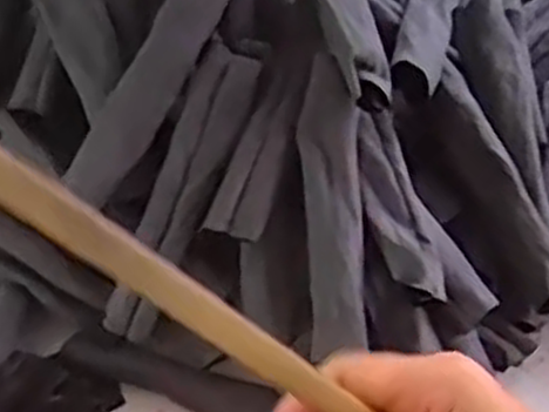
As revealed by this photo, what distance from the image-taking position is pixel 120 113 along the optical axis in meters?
0.554

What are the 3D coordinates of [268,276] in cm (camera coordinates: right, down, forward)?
(-0.4, 4.4, 56.6)

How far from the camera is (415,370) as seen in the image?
336 millimetres

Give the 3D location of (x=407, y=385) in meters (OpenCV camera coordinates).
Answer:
(0.049, 0.066, 0.334)

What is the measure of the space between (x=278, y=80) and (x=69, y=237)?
30.2 centimetres

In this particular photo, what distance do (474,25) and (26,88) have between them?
1.001 ft

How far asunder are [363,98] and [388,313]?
0.431 ft

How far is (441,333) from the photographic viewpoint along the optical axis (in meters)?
0.551

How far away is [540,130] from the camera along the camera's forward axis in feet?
2.059

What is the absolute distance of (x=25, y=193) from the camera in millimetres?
265

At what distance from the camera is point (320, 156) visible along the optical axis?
545mm

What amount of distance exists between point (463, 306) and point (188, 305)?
0.288 metres

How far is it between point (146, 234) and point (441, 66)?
0.227 m

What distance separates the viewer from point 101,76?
0.575 m

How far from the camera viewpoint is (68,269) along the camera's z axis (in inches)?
23.34

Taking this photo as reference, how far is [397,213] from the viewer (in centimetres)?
54.9

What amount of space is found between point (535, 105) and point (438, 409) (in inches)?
14.03

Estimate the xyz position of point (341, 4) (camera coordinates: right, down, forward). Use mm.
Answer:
(40, -119, 551)
